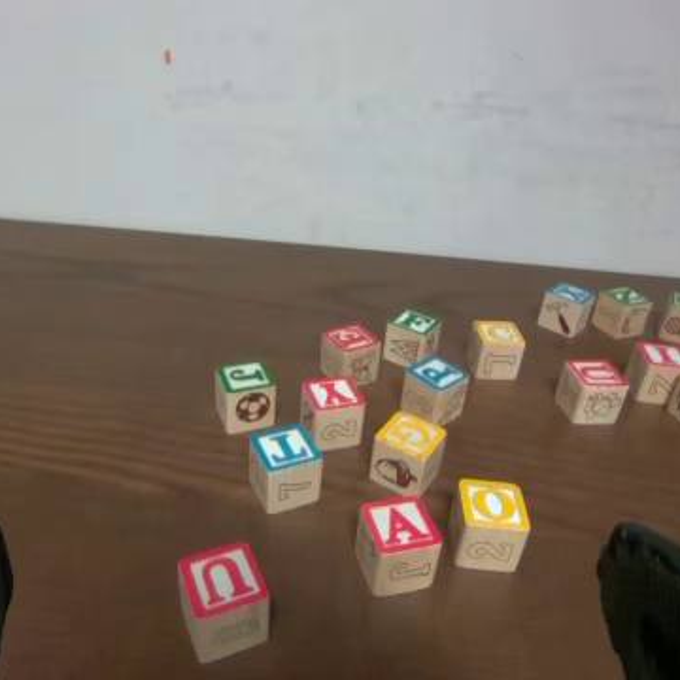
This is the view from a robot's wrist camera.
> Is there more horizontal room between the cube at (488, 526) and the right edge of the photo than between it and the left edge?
no
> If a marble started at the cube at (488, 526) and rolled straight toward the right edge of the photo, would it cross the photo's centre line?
no
